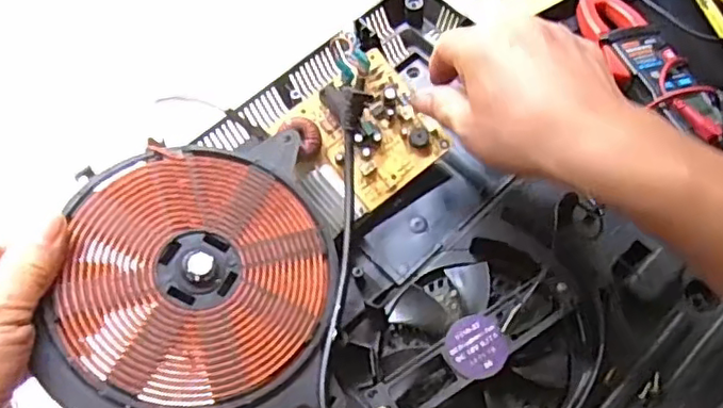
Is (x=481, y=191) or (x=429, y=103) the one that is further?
(x=481, y=191)

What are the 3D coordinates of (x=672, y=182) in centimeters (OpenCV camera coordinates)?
(14.1, -1.0, 28.4)

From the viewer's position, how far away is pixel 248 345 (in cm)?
35.6

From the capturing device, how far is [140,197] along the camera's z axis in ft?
1.233

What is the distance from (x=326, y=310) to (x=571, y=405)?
15.7 centimetres

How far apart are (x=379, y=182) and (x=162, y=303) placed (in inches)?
6.53

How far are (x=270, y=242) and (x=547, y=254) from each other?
0.578ft

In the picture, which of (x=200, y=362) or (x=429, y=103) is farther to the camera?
(x=429, y=103)

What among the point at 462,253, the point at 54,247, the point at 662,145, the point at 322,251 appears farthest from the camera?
the point at 462,253

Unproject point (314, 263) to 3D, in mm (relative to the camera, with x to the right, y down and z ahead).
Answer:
(-27, 35, 388)

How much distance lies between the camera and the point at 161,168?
38.7 cm

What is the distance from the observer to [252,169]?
401mm

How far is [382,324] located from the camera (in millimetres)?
419

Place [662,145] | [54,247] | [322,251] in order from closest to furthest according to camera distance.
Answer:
1. [662,145]
2. [54,247]
3. [322,251]

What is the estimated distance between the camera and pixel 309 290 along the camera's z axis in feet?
1.248

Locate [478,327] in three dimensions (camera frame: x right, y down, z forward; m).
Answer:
(0.071, 0.074, 0.388)

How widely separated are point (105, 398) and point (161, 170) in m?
0.127

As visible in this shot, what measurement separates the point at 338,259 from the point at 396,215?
0.087 metres

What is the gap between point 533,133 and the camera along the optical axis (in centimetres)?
32.1

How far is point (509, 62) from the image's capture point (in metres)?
0.333

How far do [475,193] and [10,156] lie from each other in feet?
2.947

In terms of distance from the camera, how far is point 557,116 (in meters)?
0.312

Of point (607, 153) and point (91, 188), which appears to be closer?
point (607, 153)
